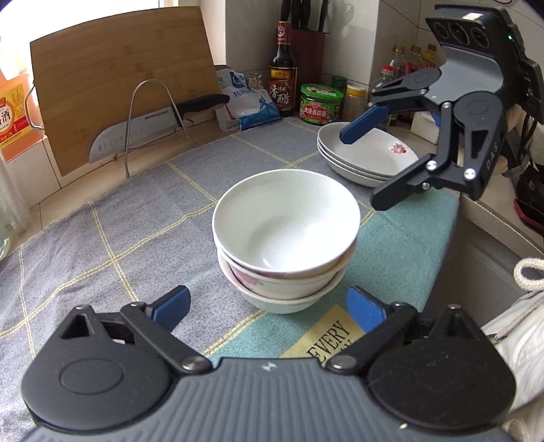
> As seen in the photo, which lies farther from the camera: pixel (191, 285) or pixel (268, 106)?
Pixel (268, 106).
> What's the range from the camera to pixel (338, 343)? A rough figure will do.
About 203 millimetres.
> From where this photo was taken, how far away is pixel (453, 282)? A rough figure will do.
About 545 millimetres.
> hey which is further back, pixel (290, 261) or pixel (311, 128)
Pixel (311, 128).
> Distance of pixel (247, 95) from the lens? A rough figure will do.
About 503 millimetres.
